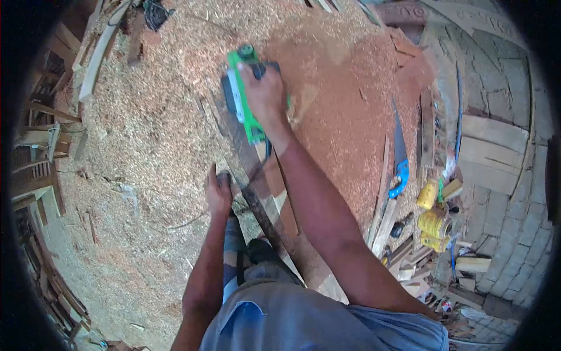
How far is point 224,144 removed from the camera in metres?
0.79

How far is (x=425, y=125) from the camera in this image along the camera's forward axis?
2.011ft

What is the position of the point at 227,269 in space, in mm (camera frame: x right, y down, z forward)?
(-197, 302, 526)

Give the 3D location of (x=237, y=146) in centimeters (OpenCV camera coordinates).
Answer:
(-13.5, -9.4, 48.9)

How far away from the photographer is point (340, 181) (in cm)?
59.9

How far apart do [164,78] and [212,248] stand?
61.6cm

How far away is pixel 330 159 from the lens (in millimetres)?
562

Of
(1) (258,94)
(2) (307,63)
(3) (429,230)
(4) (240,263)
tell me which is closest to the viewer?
(1) (258,94)

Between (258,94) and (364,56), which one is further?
(364,56)

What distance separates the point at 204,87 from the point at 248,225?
1.01 metres

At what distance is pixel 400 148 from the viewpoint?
62.8 cm

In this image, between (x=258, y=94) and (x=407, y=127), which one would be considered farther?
(x=407, y=127)

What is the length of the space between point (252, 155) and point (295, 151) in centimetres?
22.6

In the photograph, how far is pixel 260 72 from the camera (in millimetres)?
296

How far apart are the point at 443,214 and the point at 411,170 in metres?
0.39

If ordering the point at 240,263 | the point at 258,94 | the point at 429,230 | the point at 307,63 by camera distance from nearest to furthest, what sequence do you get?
the point at 258,94 < the point at 307,63 < the point at 240,263 < the point at 429,230

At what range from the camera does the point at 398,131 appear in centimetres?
60.3

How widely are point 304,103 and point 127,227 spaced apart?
55.67 inches

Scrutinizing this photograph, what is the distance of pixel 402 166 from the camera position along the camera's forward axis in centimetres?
65.7

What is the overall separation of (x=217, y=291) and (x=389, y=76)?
87.8 centimetres

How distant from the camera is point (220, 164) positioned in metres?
1.14

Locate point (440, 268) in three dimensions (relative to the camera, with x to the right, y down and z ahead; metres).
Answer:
(1.634, 0.937, 1.174)
